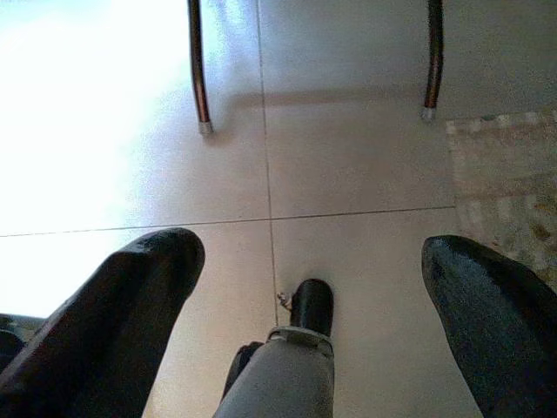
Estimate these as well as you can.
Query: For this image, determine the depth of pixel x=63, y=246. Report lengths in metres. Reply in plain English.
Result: 0.686 m, roughly.
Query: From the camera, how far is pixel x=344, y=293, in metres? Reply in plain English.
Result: Looks like 0.641 m.
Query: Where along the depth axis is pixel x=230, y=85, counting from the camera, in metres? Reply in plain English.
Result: That's 0.700 m.
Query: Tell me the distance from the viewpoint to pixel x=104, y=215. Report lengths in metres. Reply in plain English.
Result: Roughly 0.687 m.
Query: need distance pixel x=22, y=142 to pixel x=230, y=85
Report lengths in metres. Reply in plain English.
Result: roughly 0.443 m
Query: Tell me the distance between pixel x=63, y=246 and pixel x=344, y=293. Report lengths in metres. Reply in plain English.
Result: Around 0.548 m, point to point.
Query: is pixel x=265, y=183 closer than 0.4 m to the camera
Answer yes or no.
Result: no
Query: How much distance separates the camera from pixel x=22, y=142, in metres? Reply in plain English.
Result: 0.720 m.
